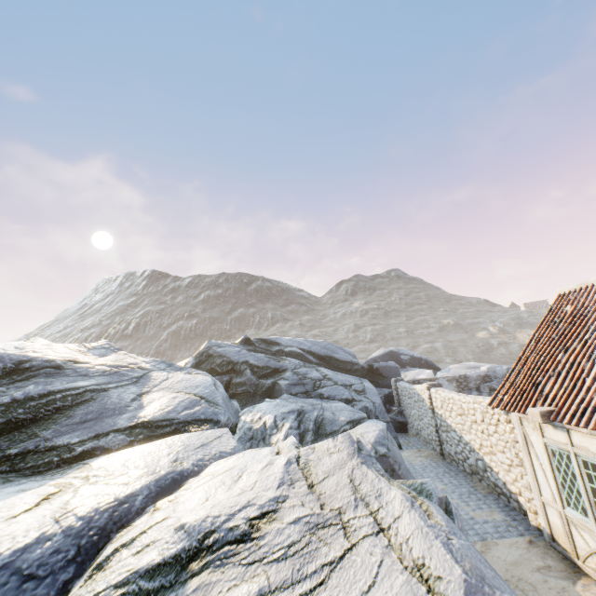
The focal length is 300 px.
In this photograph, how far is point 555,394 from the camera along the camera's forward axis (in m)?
6.66

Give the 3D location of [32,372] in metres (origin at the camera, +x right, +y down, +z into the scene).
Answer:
(-8.32, 2.35, 9.33)

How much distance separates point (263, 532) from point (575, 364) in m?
7.63

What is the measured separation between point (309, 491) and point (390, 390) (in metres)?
18.4

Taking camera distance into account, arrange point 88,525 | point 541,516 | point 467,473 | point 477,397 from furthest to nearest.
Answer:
point 467,473, point 477,397, point 541,516, point 88,525

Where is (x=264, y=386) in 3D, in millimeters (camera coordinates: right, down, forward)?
(-1943, 5083, 17031)

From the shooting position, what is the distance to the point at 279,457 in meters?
4.66

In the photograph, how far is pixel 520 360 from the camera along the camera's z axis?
870 centimetres

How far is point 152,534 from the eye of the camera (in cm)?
368

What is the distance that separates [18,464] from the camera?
21.7ft

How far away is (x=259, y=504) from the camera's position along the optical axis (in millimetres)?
3615

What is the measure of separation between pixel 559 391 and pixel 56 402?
42.7ft

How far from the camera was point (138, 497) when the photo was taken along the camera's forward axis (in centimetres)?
478

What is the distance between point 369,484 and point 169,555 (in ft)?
7.59

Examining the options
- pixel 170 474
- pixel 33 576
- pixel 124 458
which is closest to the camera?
pixel 33 576

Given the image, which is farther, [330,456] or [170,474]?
[170,474]

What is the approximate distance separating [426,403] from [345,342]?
56.6 meters

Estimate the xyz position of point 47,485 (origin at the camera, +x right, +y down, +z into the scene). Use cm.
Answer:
(-450, 336, 534)

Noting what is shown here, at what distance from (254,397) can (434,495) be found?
13.7 m

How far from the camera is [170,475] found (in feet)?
17.7

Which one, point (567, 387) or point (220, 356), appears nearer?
point (567, 387)

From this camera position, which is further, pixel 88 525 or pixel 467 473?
pixel 467 473

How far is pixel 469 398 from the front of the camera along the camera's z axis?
413 inches
